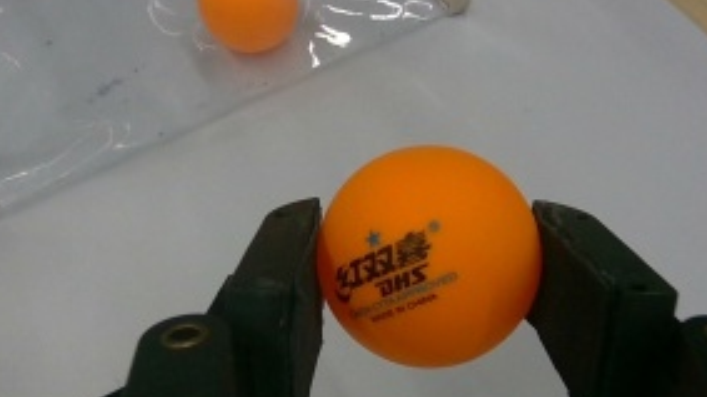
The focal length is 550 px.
Operator: How broad is the orange ball? Give it in m.
Robot: 0.032
